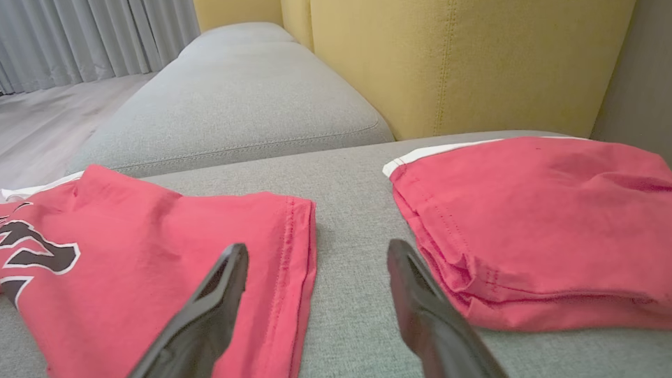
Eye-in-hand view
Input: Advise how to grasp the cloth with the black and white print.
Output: Pinch a raised fold gently
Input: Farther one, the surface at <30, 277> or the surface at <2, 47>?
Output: It would be the surface at <2, 47>.
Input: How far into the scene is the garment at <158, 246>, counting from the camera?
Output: The garment at <158, 246> sits about 8.0 inches away.
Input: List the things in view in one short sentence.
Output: Two red cloth items, a grey and yellow sofa, a grey curtain, a pale floor and two dark gripper fingers are in view.
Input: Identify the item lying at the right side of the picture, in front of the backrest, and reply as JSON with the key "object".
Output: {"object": "folded red cloth"}
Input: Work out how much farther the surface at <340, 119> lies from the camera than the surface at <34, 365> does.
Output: It's 17.5 inches farther away.
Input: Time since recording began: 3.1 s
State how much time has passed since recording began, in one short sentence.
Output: 3.1 s have passed since recording began.
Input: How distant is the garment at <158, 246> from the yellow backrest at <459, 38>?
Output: The distance is about 18.4 inches.
